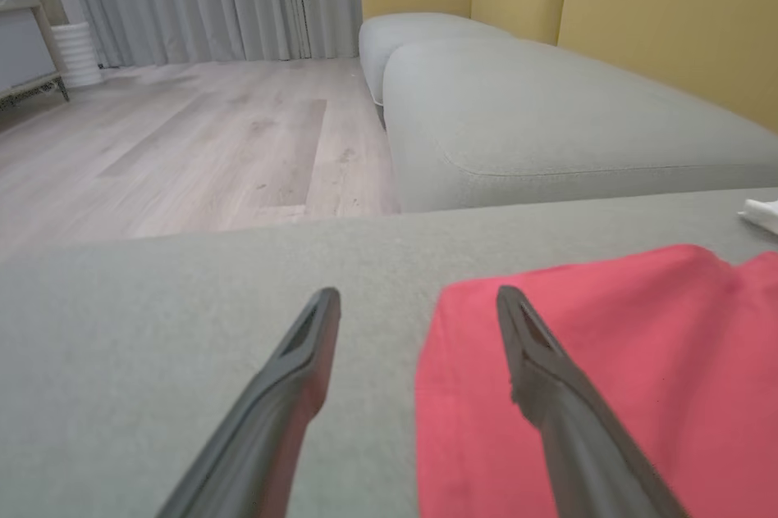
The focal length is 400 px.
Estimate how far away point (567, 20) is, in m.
1.305
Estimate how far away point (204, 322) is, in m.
0.217
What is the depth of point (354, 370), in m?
0.185
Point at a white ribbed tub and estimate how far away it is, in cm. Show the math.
Pixel: (76, 53)
Endpoints: (70, 24), (84, 85)
Apparent span = √((84 - 70)² + (85 - 24)²) = 63 px
Actual span ≈ 33.9 cm
Distance = focal length × actual span / apparent span = 400 × 33.9 / 63 = 215.2 cm
